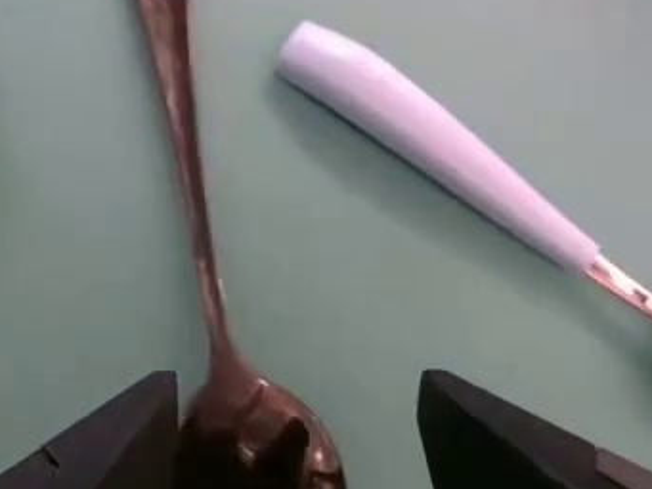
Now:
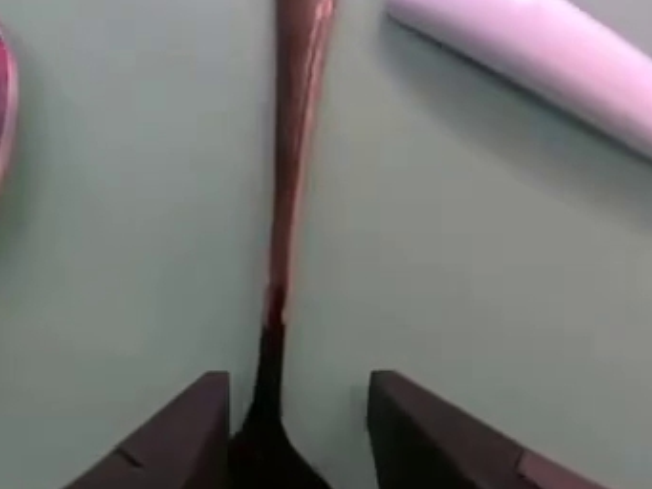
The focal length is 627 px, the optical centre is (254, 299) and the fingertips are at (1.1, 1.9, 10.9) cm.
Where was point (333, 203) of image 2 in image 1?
[229, 215]
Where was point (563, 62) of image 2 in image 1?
[404, 122]
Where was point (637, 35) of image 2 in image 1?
[458, 110]
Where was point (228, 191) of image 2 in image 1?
[144, 194]
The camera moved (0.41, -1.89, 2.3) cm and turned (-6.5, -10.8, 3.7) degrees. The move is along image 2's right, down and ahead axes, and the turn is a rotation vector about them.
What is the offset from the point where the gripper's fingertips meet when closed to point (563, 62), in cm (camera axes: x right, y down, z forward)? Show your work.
In image 1: (404, 122)
Lens distortion: small
Corrected for the turn = (404, 122) rotated by (6.5, 10.8, -3.7) degrees = (530, 13)
Parallax in y = 13 - 62 = -49 px
Pixels from centre = 13 - 299 = -286 px
Depth = (focal length * move down - pixels from centre * move ahead) / parallax = (627 * (-1.89) - (-286) * 2.3) / (-49) = (-1185.03 - (-657.8)) / (-49) = -527.23 / (-49) = 10.8 cm
Right of the camera = (x - centre x) * depth / focal length = (563 - 254) * 10.8 / 627 = 5.3 cm
Down from the camera = (y - centre y) * depth / focal length = (62 - 299) * 10.8 / 627 = -4.1 cm
Offset = (right, down, depth) - fingertips = (5.3, -4.1, 10.8) - (1.1, 1.9, 10.9) = (4.2, -6.0, -0.1) cm
Would the fingertips close on that exact spot? no
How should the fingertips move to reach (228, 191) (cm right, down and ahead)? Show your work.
In image 1: (144, 194)
Lens distortion: small
Corrected for the turn = (144, 194) rotated by (6.5, 10.8, -3.7) degrees = (253, 125)
Parallax in y = 125 - 191 = -66 px
Pixels from centre = 125 - 299 = -174 px
Depth = (focal length * move down - pixels from centre * move ahead) / parallax = (627 * (-1.89) - (-174) * 2.3) / (-66) = (-1185.03 - (-400.2)) / (-66) = -784.83 / (-66) = 11.9 cm
Right of the camera = (x - centre x) * depth / focal length = (228 - 254) * 11.9 / 627 = -0.5 cm
Down from the camera = (y - centre y) * depth / focal length = (191 - 299) * 11.9 / 627 = -2.0 cm
Offset = (right, down, depth) - fingertips = (-0.5, -2.0, 11.9) - (1.1, 1.9, 10.9) = (-1.6, -3.9, 1.0) cm
Would the fingertips close on that exact spot? no
